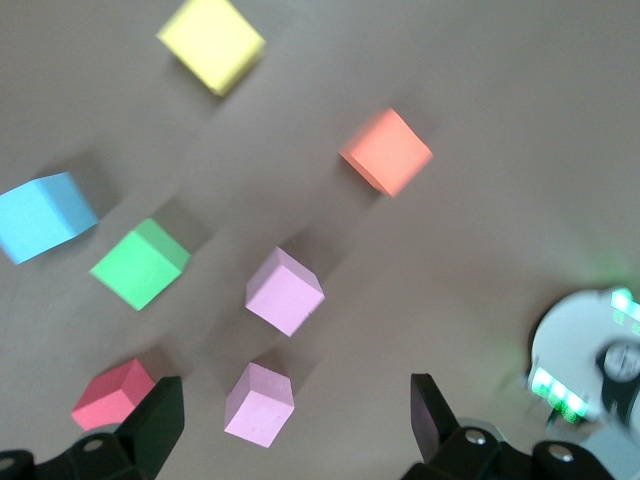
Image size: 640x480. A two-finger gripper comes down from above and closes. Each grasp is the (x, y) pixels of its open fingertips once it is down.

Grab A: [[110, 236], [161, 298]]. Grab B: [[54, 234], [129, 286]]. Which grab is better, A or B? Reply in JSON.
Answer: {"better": "A", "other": "finger_hits_object"}

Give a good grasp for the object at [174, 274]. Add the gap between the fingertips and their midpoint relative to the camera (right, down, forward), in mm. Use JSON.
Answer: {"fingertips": [[111, 231], [180, 284]], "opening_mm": 88, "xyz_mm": [-185, 19, 406]}

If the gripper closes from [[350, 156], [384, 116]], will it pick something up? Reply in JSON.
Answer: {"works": false, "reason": "too_narrow"}

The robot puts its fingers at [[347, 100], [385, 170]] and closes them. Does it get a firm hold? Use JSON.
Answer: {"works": false, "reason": "finger_hits_object"}

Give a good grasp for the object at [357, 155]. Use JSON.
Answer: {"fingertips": [[360, 186], [405, 117]]}

